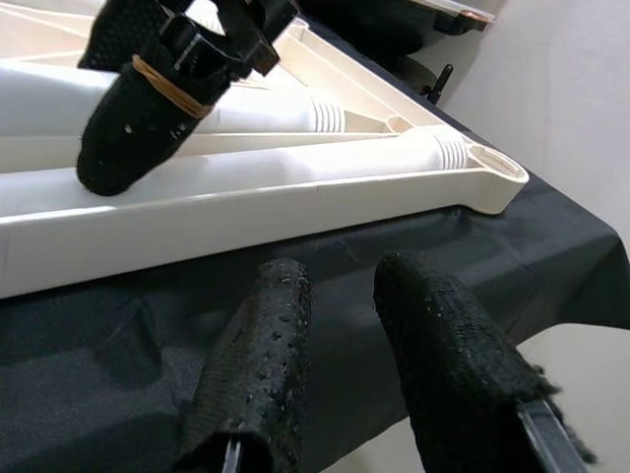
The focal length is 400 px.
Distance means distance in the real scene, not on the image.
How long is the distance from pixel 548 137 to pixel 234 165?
0.781 meters

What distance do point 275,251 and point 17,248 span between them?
0.103 metres

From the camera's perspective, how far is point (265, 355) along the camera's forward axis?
60mm

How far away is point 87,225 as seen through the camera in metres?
0.136

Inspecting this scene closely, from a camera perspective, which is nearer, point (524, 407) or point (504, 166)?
point (524, 407)

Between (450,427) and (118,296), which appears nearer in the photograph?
(450,427)

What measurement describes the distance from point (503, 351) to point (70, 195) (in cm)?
13.8

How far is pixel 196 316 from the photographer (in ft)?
0.514

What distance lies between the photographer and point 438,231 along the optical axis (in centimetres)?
27.7

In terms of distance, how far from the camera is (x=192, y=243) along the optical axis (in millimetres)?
168

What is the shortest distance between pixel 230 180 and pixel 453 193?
179mm

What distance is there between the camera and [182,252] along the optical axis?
0.168 m

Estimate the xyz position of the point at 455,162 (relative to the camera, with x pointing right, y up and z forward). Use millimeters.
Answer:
(93, 53, 281)

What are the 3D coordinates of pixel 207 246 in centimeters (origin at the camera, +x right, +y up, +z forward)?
(-4.9, -0.4, 17.4)

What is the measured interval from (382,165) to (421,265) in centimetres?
15.5

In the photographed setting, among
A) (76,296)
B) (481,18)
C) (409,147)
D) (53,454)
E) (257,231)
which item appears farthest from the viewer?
(481,18)

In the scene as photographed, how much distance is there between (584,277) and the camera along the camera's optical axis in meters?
0.382

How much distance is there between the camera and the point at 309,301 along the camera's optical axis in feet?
0.286

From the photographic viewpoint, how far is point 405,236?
0.835 feet

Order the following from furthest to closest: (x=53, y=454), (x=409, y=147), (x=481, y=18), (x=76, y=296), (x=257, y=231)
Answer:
(x=481, y=18)
(x=409, y=147)
(x=257, y=231)
(x=76, y=296)
(x=53, y=454)

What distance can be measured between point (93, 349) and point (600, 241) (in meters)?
0.406

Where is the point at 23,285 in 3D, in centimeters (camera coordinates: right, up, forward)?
(-10.1, -1.6, 13.6)
